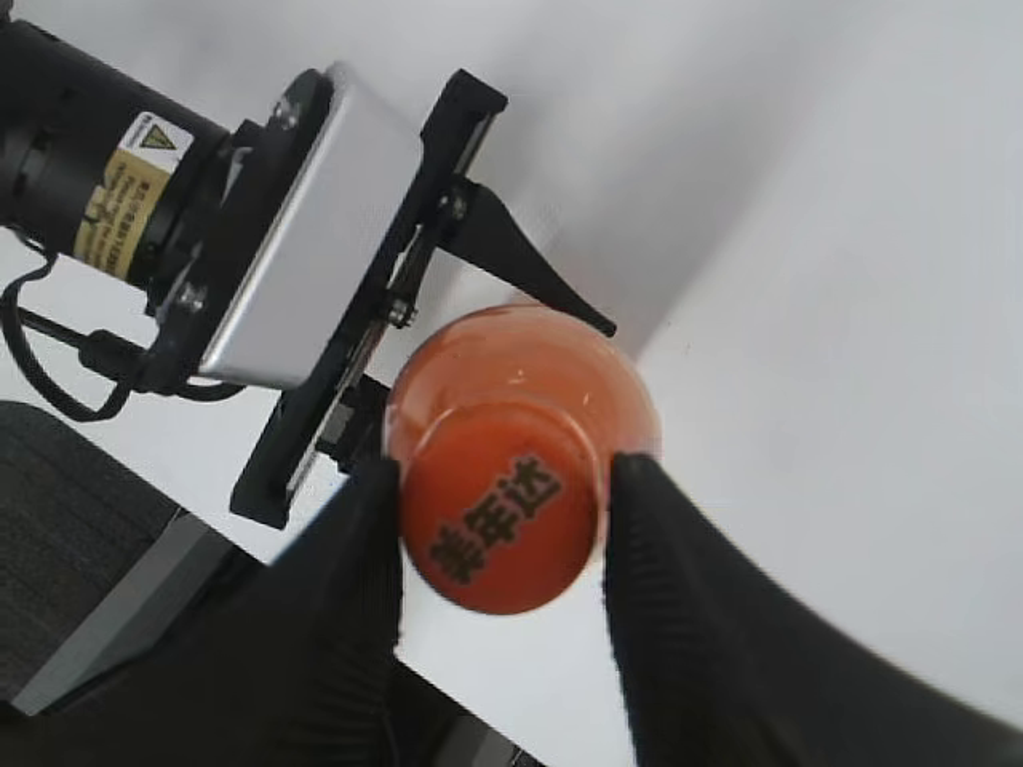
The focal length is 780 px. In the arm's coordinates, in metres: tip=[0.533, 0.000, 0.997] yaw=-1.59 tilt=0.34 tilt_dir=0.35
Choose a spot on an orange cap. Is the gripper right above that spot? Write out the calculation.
Orange cap: at (502, 502)
Where the gripper would land: (507, 518)
Error right in the picture ≈ 0.000 m
Error up in the picture ≈ 0.006 m
Picture right, in the arm's axes = (cos(yaw), sin(yaw)) = (cos(-1.59), sin(-1.59)) = (-0.019, -1.000)
Picture up, in the arm's axes = (-sin(yaw), cos(yaw)) = (1.000, -0.019)
Move = error right × picture right + error up × picture up = 0.000 × (-0.019, -1.000) + 0.006 × (1.000, -0.019) = (0.006, 0.000) m
New position = tip + move = (0.533, 0.000) + (0.006, 0.000) = (0.539, 0.000) m
Distance to move = √(0.006² + 0.000²) = 0.006 m
Lined up (within 0.02 m)? 0.006 < 0.02, so yes
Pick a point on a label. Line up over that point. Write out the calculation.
Label: at (144, 163)
Where the gripper would land: (507, 518)
Error right in the picture ≈ -0.110 m
Error up in the picture ≈ 0.067 m
Picture right, in the arm's axes = (cos(yaw), sin(yaw)) = (cos(-1.59), sin(-1.59)) = (-0.019, -1.000)
Picture up, in the arm's axes = (-sin(yaw), cos(yaw)) = (1.000, -0.019)
Move = error right × picture right + error up × picture up = -0.110 × (-0.019, -1.000) + 0.067 × (1.000, -0.019) = (0.069, 0.109) m
New position = tip + move = (0.533, 0.000) + (0.069, 0.109) = (0.602, 0.109) m
Distance to move = √(0.069² + 0.109²) = 0.129 m
Lined up to begin with (within 0.02 m)? 0.129 ≥ 0.02, so no
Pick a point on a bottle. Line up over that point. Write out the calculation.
Bottle: at (513, 408)
Where the gripper would land: (507, 518)
Error right in the picture ≈ 0.001 m
Error up in the picture ≈ 0.018 m
Picture right, in the arm's axes = (cos(yaw), sin(yaw)) = (cos(-1.59), sin(-1.59)) = (-0.019, -1.000)
Picture up, in the arm's axes = (-sin(yaw), cos(yaw)) = (1.000, -0.019)
Move = error right × picture right + error up × picture up = 0.001 × (-0.019, -1.000) + 0.018 × (1.000, -0.019) = (0.018, -0.001) m
New position = tip + move = (0.533, 0.000) + (0.018, -0.001) = (0.551, -0.001) m
Distance to move = √(0.018² + (-0.001)²) = 0.018 m
Lined up to begin with (within 0.02 m)? 0.018 < 0.02, so yes
